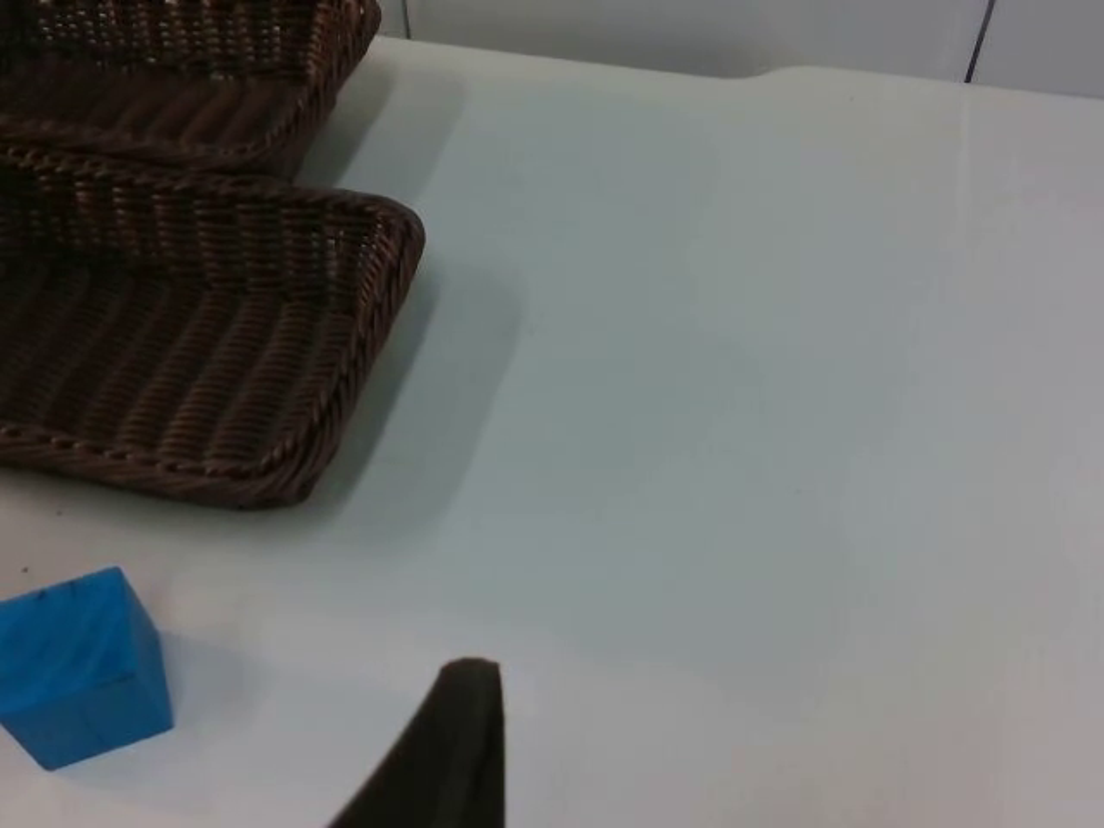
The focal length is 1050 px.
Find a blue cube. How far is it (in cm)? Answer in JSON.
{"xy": [81, 668], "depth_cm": 37.9}
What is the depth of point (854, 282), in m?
0.577
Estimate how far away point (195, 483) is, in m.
0.415
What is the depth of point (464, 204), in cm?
62.7
